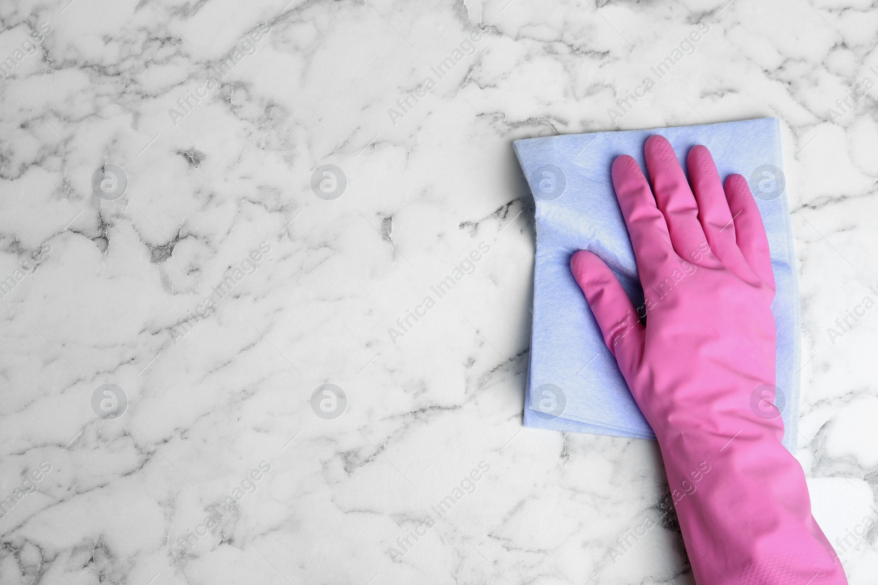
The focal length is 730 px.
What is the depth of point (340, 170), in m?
0.538
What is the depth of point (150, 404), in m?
0.533
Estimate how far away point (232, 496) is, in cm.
52.5
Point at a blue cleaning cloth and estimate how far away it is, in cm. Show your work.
Location: (601, 229)
Edge pixels: (541, 426), (715, 124)
Size in pixels = √((715 − 541)² + (426 − 124)²) = 349 px
Physical size ≈ 24.0 cm
Depth = focal length × physical size ÷ size in pixels = 730 × 24.0 ÷ 349 = 50.2 cm
